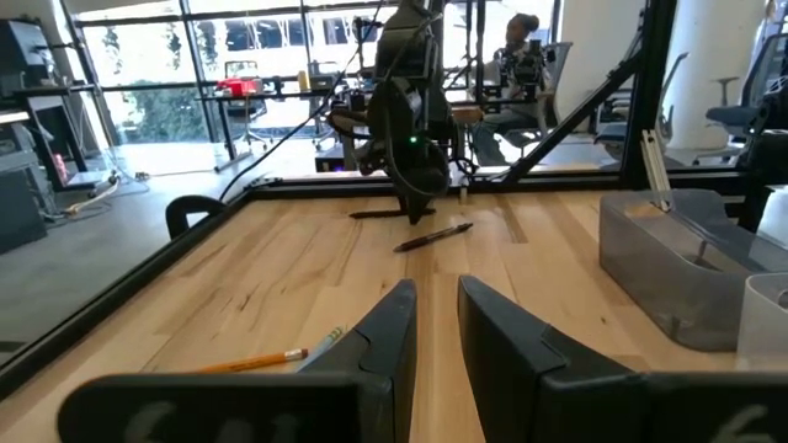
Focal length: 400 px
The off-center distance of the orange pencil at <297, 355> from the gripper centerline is 10 cm to the left.
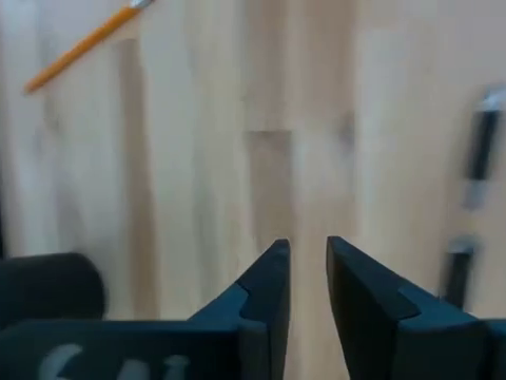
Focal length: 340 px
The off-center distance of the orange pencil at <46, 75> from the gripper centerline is 23 cm to the left.
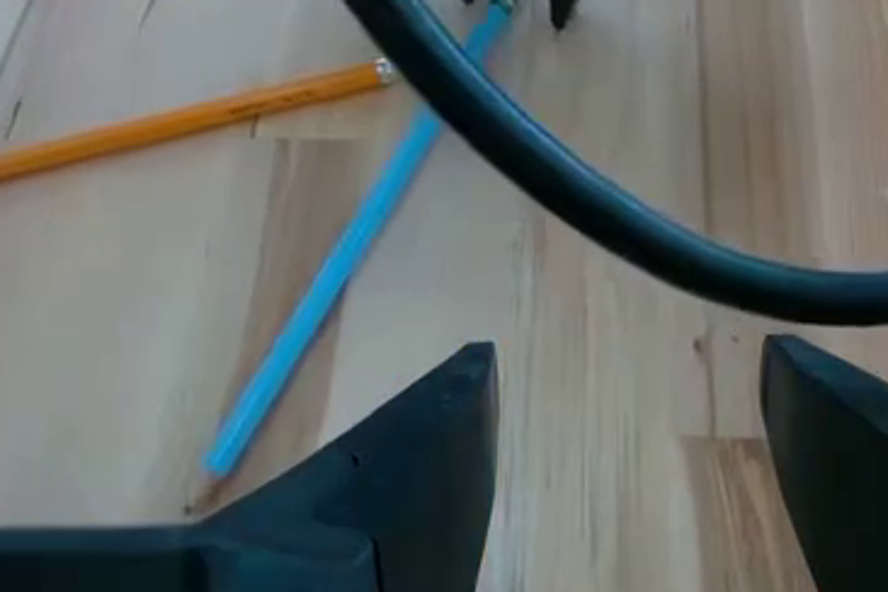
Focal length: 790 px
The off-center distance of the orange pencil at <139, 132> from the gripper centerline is 14 cm to the left.
